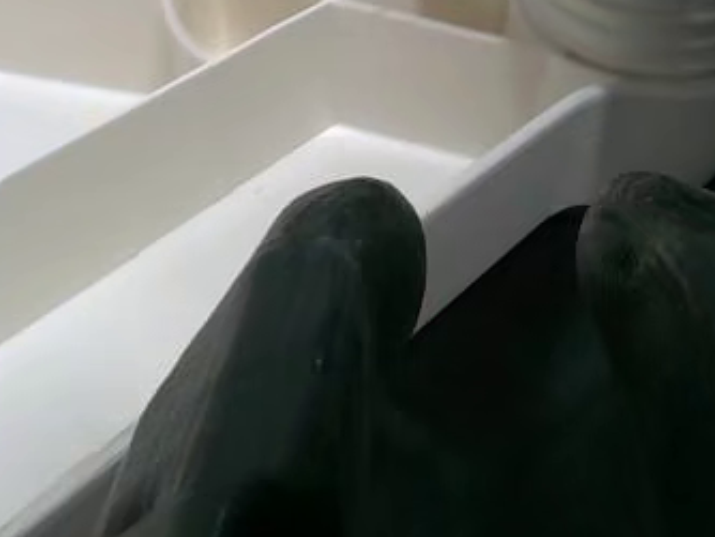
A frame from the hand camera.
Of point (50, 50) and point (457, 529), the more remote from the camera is point (50, 50).
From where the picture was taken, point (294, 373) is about 6.3 cm away.
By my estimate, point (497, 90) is 15.5 cm from the camera.
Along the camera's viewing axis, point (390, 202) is 9.3 cm out.
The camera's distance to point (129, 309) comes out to 14.9 cm.
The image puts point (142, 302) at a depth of 15.0 cm.
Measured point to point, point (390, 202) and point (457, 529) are 5.2 cm apart.
